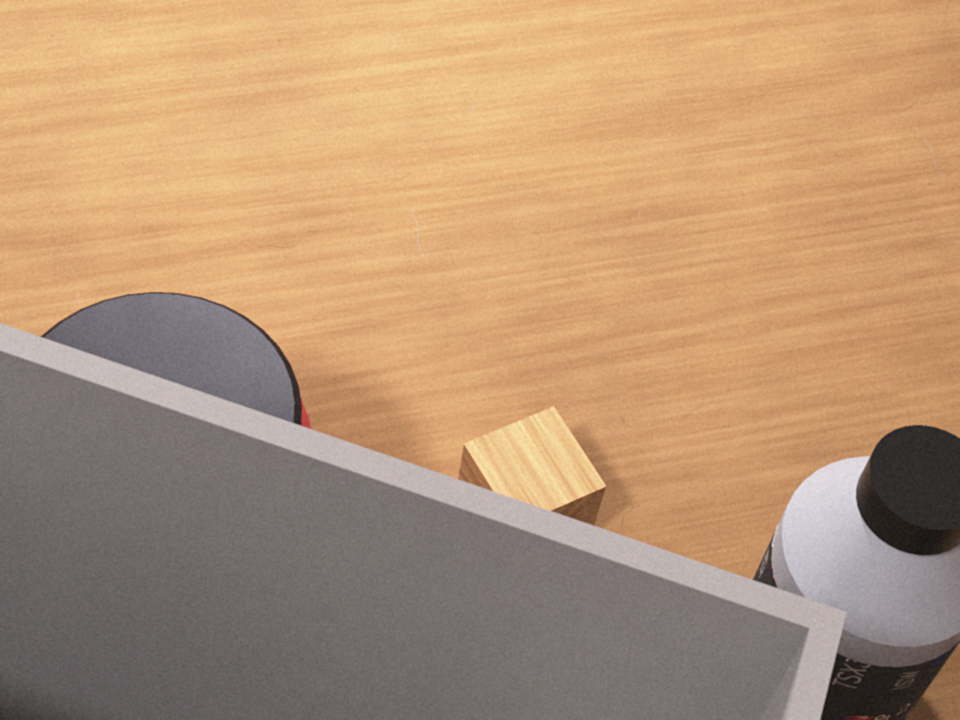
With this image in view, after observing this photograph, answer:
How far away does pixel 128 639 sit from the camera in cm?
41.7

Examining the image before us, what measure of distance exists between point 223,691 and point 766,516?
0.224 meters

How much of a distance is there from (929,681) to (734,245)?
19.5 centimetres

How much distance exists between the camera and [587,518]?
56.4 cm

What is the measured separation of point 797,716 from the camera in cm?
30.9

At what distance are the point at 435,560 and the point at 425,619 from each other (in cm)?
2.4

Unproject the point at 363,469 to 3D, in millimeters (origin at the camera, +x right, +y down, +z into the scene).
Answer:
(-20, 19, 327)

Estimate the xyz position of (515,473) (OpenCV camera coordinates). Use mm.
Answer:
(11, 34, 551)

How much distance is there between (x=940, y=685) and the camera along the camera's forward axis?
0.560 m

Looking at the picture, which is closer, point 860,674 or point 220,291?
point 860,674

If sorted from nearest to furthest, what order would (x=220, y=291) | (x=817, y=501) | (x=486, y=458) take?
(x=817, y=501), (x=486, y=458), (x=220, y=291)

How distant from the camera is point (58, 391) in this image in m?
0.339

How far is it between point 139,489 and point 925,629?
0.215 meters

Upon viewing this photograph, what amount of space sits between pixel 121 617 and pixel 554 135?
313 mm

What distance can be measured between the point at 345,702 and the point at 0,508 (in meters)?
0.085

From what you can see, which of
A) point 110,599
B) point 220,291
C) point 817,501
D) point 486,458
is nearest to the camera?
point 110,599

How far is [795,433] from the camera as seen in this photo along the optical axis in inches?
23.89

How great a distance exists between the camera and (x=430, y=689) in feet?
1.268

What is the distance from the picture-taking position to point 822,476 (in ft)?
1.613

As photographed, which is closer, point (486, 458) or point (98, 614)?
point (98, 614)

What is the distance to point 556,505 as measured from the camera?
546 mm

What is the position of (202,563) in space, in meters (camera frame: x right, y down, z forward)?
(-0.056, 0.041, 0.375)

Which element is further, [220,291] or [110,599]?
[220,291]
